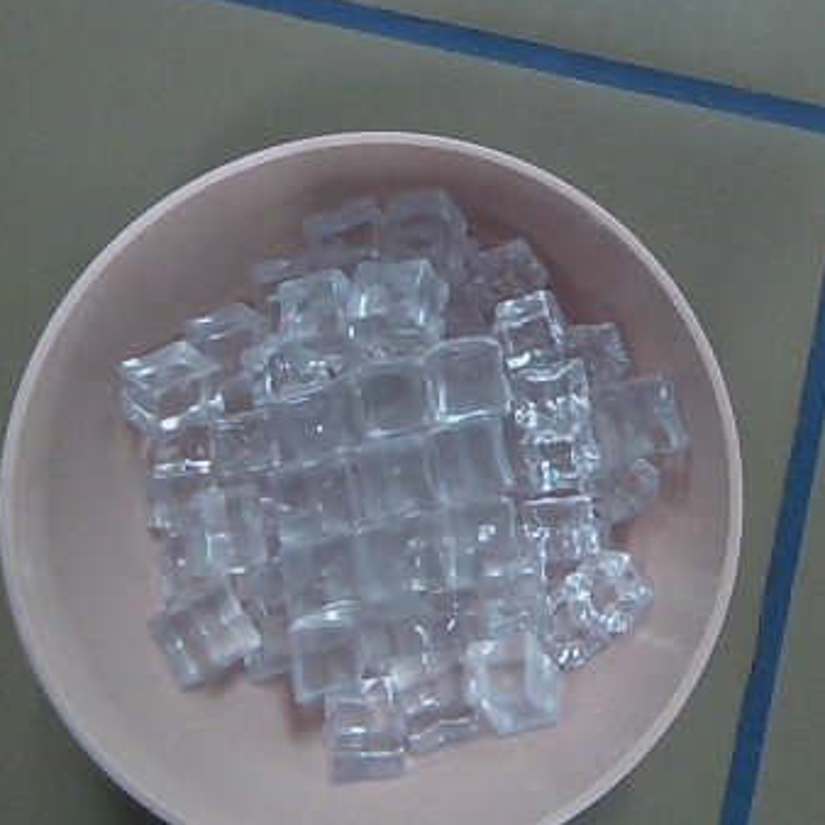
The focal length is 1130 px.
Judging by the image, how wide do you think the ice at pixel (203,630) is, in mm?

Close to 27 millimetres.

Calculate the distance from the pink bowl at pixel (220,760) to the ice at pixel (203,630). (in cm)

Estimated: 3.9 centimetres.

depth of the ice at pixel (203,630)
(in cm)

Looks like 35.2 centimetres.

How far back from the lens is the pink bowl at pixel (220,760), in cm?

About 33.3 centimetres from the camera.

